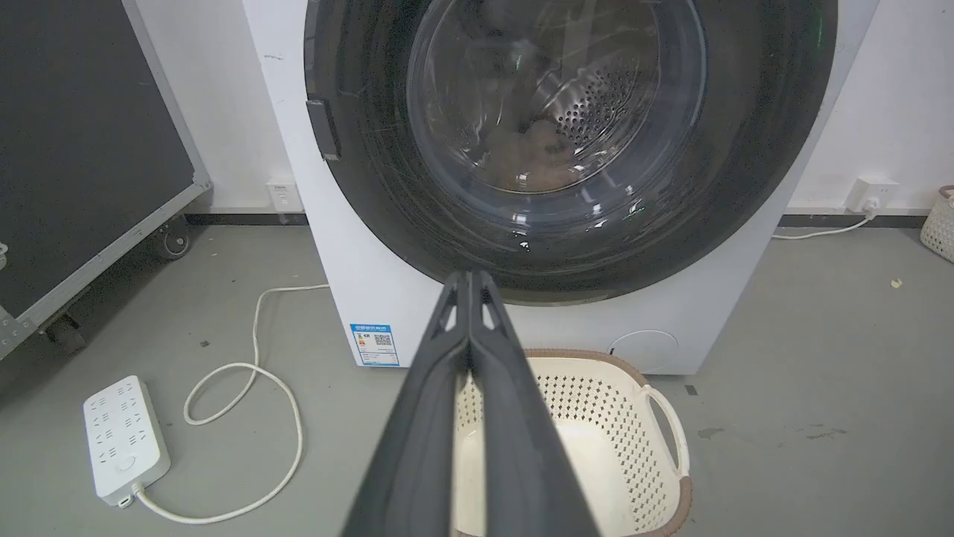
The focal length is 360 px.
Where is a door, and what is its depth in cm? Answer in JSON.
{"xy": [388, 209], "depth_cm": 43.9}
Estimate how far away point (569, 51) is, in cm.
38.3
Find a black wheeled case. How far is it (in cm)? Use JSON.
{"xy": [74, 150], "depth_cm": 69.5}
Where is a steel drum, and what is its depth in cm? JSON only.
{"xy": [588, 111], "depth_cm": 42.2}
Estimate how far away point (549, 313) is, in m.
0.56
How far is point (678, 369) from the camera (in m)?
0.63
